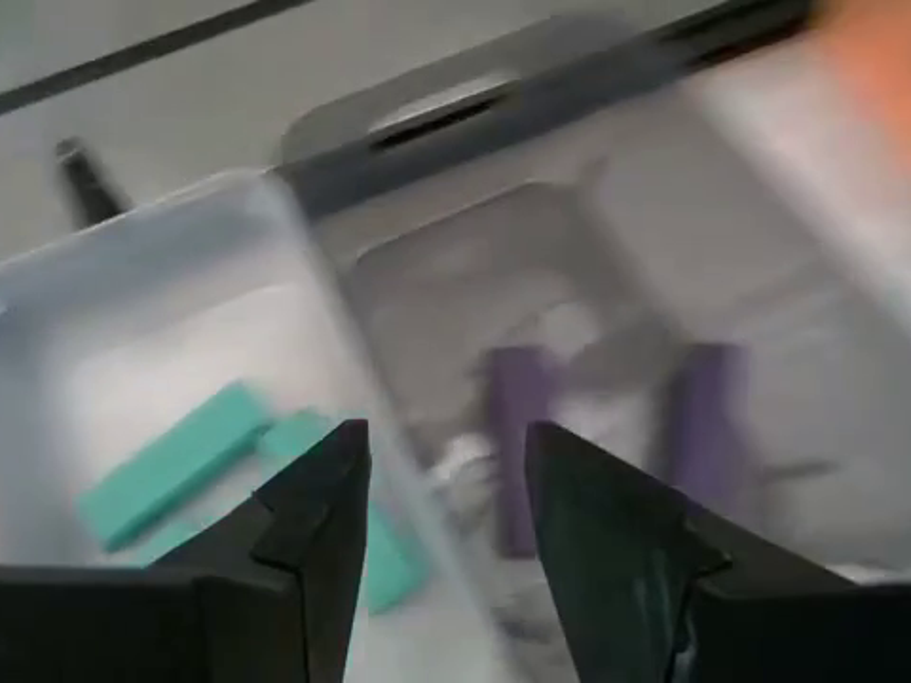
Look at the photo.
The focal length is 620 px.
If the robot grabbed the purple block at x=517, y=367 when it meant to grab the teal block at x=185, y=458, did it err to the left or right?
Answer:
Right.
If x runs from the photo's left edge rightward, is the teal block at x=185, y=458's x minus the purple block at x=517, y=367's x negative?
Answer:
Yes.
